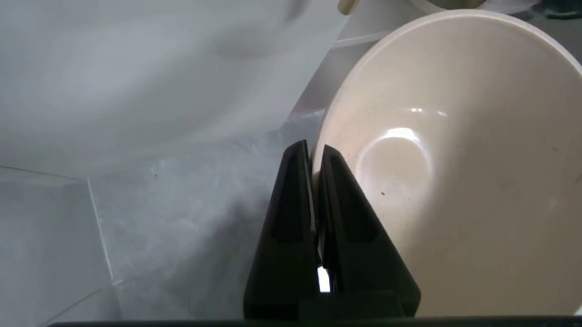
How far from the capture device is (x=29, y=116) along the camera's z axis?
28.7 centimetres

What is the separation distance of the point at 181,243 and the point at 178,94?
443 mm

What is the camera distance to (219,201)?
2.316 feet

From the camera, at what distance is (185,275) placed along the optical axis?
0.677 meters

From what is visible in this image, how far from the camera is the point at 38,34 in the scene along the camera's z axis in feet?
0.624

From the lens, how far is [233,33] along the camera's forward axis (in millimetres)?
261

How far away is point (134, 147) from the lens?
494 millimetres

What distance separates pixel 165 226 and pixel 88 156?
0.861 feet

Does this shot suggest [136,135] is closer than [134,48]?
No

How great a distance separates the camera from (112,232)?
25.65 inches

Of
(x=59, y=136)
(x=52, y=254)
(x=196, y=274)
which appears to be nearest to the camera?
(x=59, y=136)

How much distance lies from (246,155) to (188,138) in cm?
19.8

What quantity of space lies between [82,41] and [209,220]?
53.5 centimetres

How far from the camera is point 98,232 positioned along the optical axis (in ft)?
2.104

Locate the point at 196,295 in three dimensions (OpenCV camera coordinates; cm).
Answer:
(-21.3, 29.5, 67.6)

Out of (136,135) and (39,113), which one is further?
(136,135)

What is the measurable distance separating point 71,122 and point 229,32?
0.213 m

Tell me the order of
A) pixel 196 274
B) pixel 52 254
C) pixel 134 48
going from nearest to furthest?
1. pixel 134 48
2. pixel 52 254
3. pixel 196 274

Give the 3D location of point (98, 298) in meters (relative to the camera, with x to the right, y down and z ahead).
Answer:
(-0.386, 0.265, 0.592)

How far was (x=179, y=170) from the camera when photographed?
691 mm

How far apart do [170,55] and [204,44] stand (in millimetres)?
32

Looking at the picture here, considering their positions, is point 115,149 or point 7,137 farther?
point 115,149

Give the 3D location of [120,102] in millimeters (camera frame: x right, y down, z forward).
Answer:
(-183, -71, 317)
